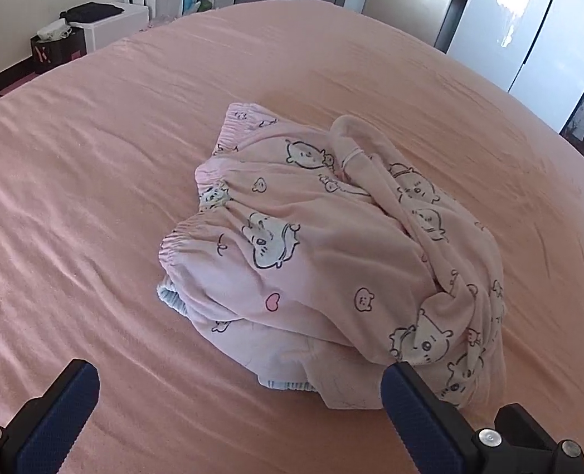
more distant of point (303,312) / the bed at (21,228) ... The bed at (21,228).
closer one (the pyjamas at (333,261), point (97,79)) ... The pyjamas at (333,261).
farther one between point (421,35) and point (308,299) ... Point (421,35).
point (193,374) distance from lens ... 17.0 centimeters.
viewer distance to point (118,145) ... 26.6 centimeters.
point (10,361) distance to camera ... 13.8 centimeters.
